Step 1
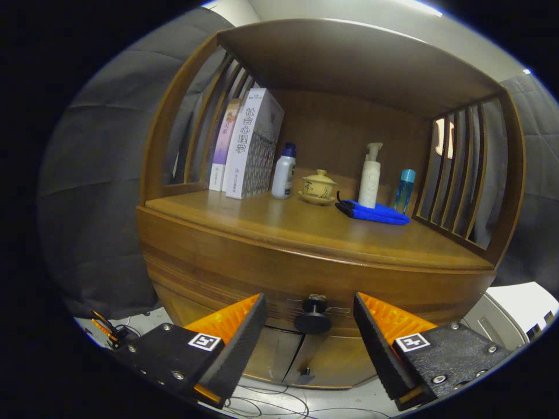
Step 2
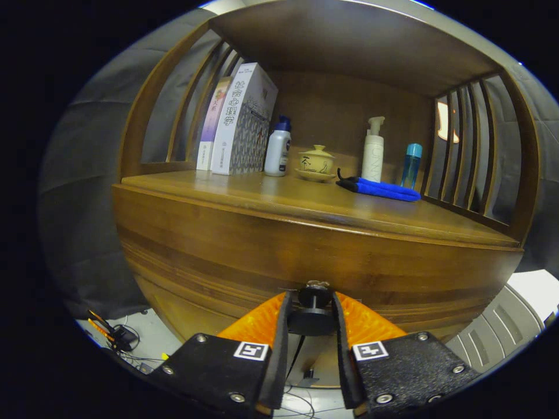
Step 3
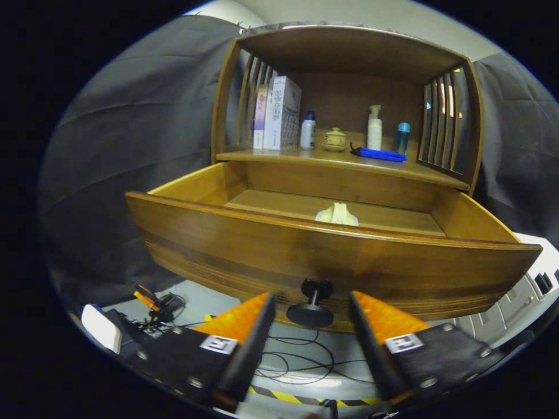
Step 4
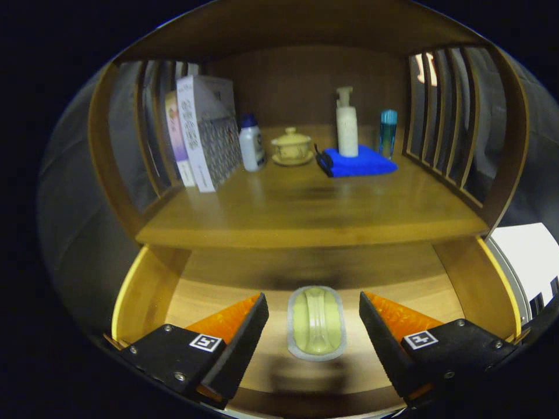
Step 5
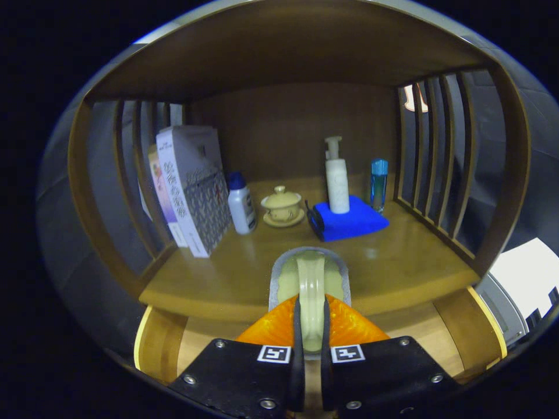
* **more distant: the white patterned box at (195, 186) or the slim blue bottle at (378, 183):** The slim blue bottle
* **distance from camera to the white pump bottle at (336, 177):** 36 cm
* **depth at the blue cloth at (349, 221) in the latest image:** 34 cm
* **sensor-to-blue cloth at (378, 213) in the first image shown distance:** 34 cm
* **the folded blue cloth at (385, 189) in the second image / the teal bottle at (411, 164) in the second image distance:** 13 cm
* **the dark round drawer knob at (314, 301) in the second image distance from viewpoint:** 13 cm
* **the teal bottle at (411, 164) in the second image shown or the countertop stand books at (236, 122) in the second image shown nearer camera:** The countertop stand books
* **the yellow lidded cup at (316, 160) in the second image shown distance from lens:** 34 cm
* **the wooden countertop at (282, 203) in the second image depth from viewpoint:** 15 cm
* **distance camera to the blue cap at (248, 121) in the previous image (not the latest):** 32 cm
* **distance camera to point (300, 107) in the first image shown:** 48 cm
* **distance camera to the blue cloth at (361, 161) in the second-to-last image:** 33 cm
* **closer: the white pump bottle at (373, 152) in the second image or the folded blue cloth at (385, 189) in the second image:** The folded blue cloth
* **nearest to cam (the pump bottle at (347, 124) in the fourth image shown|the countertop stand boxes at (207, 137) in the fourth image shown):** The countertop stand boxes
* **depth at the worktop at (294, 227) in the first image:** 24 cm
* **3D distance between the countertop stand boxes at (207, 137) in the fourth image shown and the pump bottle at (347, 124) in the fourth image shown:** 27 cm
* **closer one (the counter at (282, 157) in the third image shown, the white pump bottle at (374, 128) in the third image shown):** The counter
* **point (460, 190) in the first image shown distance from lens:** 25 cm
